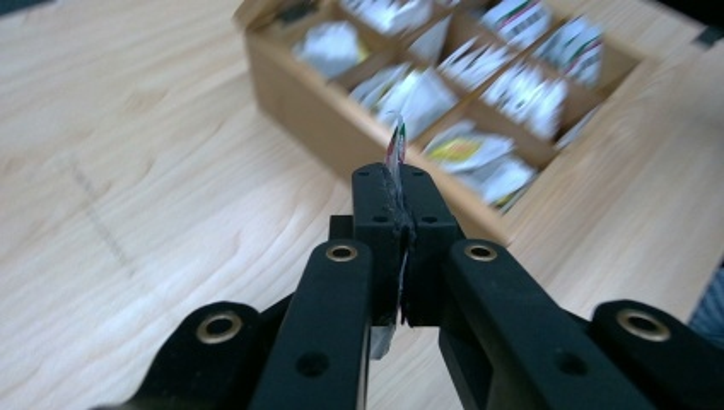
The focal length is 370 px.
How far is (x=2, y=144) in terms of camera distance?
282mm

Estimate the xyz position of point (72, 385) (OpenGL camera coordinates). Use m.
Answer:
(-0.162, -0.100, -0.205)

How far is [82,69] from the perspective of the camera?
0.328 m

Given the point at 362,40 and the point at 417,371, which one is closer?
the point at 417,371

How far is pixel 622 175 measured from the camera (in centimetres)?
32.1

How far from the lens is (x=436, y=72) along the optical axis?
10.23 inches

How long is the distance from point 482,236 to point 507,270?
0.142 m

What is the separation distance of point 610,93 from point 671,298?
0.520ft

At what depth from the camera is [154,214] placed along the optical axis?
261mm

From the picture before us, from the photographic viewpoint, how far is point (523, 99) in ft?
0.851

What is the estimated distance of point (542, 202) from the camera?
8.24 inches

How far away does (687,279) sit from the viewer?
0.274m

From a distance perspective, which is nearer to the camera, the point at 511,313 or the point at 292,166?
the point at 511,313

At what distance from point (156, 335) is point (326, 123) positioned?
0.171 metres

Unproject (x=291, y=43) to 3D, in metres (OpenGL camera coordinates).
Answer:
(-0.053, 0.121, -0.277)

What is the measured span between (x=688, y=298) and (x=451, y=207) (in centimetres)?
20.5

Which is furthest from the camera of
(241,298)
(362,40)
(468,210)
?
(362,40)
